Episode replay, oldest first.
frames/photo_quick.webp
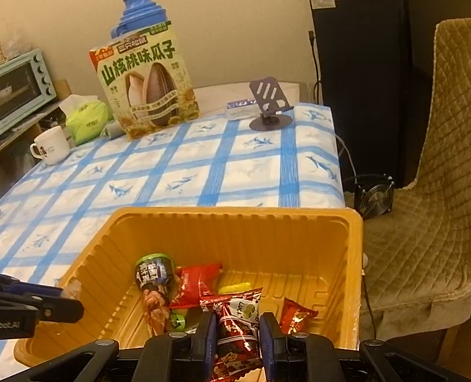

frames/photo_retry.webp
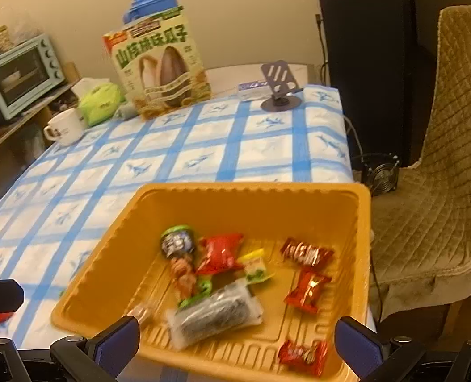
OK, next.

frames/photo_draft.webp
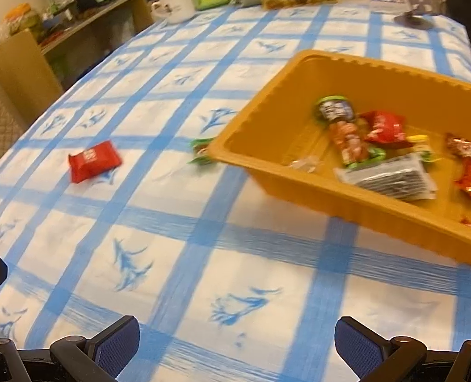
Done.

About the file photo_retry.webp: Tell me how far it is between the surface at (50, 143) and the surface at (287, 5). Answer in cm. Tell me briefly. Close to 125.1 cm.
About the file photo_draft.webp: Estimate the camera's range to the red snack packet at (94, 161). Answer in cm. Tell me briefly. I'd estimate 39.7 cm.
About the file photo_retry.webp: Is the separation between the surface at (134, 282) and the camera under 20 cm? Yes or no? No
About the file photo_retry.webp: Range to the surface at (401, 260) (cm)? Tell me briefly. That's 70.4 cm.
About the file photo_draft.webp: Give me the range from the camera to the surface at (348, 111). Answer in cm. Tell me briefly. Roughly 35.5 cm.
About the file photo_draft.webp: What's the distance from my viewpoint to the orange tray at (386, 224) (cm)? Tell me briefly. The orange tray at (386, 224) sits about 24.3 cm away.
